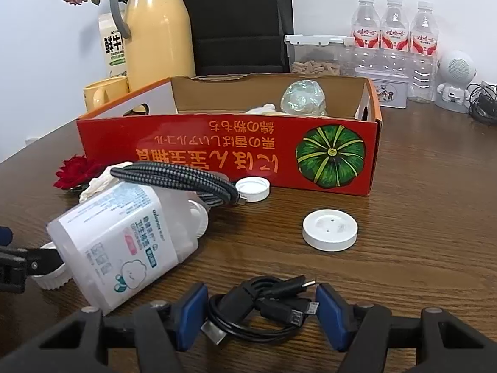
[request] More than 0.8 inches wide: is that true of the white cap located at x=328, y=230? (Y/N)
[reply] Y
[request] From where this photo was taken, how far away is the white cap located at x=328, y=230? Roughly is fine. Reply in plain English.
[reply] The camera is 9 inches from the white cap located at x=328, y=230.
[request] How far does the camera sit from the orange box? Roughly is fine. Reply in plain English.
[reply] 11 inches, roughly.
